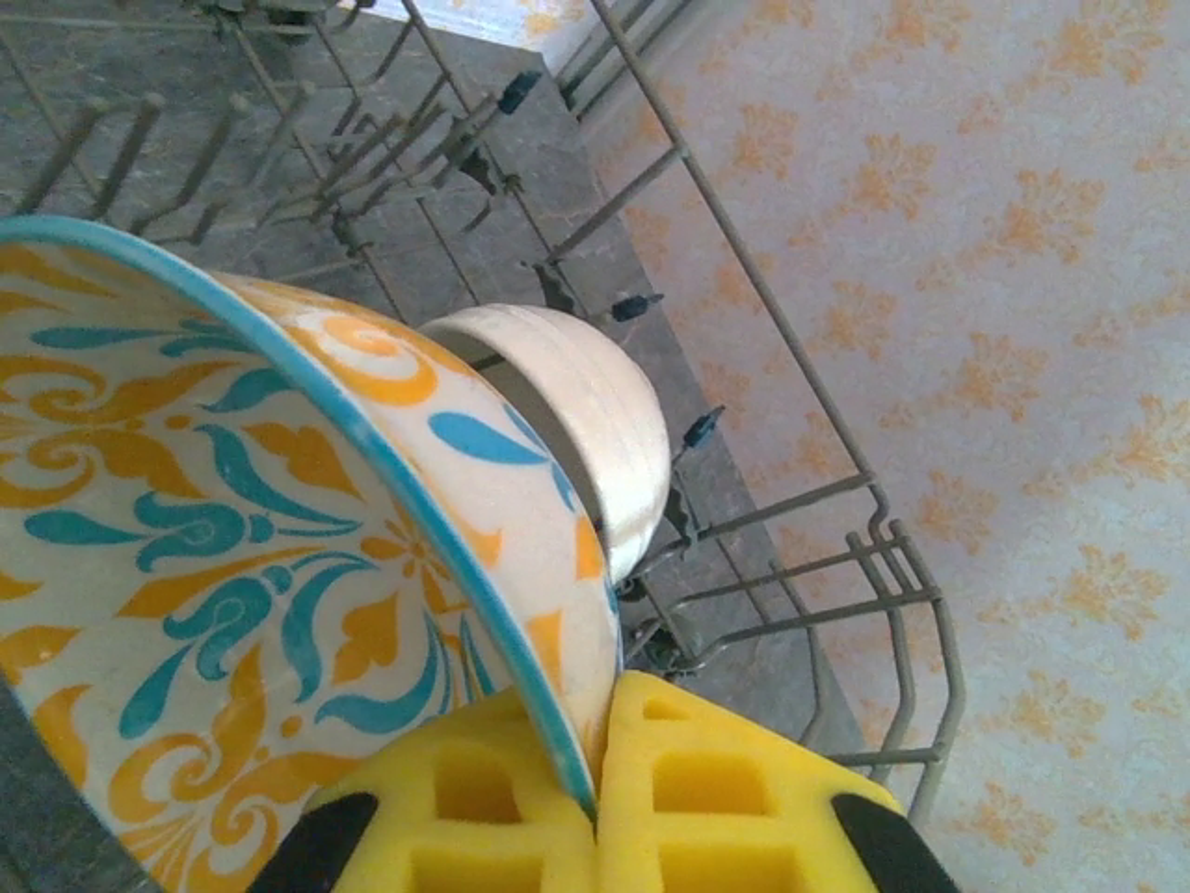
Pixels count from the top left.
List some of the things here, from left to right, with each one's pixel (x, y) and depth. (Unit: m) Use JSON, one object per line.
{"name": "metal dish rack", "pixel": [344, 144], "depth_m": 0.378}
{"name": "white bowl", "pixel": [599, 413], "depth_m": 0.221}

